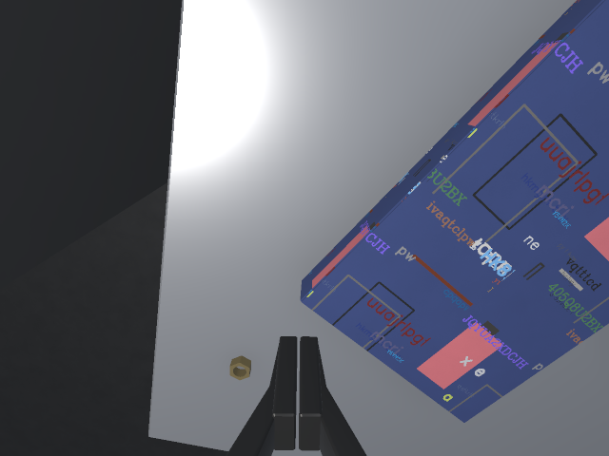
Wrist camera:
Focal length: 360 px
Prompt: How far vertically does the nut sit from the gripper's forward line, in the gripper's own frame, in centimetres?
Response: Down: 12.0cm

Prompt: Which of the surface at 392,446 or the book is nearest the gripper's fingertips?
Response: The book

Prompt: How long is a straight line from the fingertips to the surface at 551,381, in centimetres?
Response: Approximately 26.6cm

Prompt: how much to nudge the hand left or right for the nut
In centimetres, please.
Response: Left: 5.1cm

